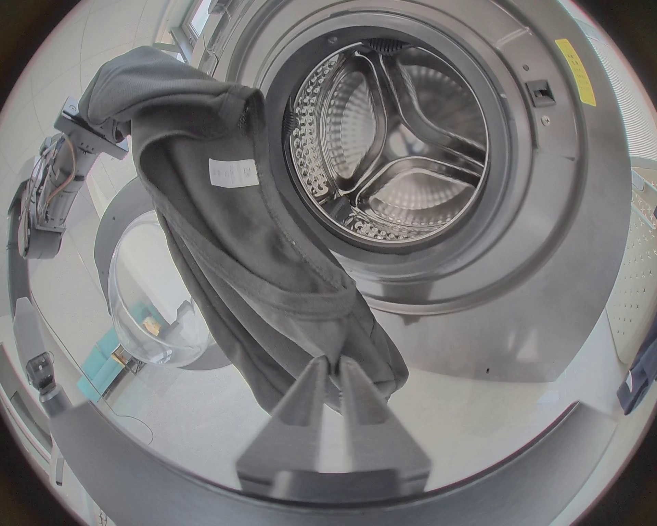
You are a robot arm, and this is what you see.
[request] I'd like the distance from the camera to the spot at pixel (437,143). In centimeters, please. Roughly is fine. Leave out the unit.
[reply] 31
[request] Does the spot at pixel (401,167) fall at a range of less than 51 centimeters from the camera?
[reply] Yes
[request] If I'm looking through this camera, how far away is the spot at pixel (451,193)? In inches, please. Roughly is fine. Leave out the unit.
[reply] 14
